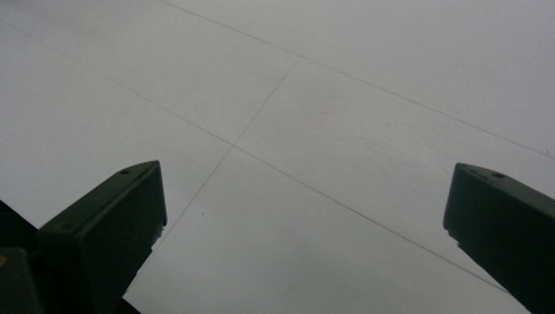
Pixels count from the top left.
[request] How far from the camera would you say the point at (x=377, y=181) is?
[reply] 178 mm
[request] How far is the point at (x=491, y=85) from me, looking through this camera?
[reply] 204 mm
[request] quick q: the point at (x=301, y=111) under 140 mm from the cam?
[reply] no
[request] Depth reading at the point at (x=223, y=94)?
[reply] 214 mm
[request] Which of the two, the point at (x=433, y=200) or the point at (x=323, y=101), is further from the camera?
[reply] the point at (x=323, y=101)
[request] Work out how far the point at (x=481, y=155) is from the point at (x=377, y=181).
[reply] 70 mm
